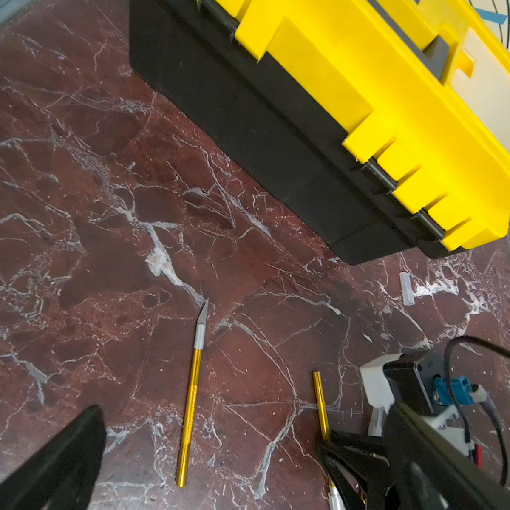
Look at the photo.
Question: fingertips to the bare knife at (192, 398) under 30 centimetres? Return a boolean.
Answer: true

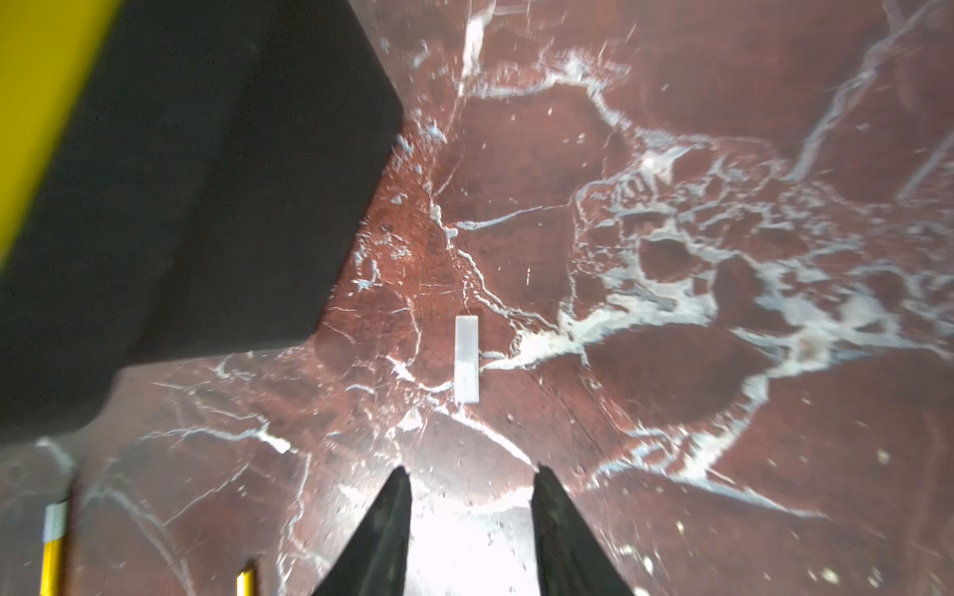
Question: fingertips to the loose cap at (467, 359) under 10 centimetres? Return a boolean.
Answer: true

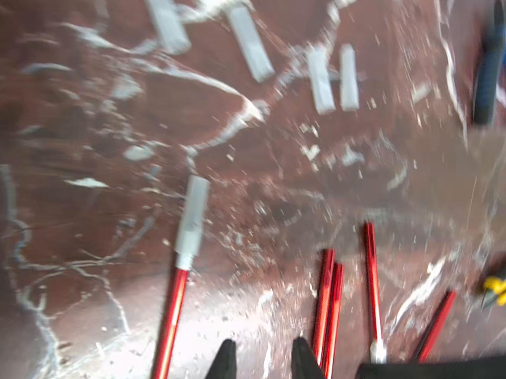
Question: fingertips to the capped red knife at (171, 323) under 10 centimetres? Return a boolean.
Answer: true

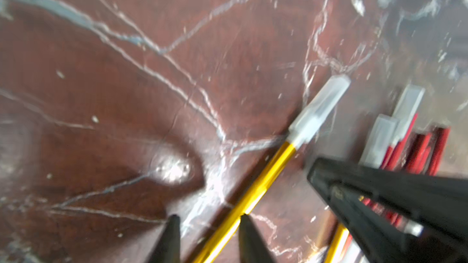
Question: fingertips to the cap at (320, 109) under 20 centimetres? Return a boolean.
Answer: true

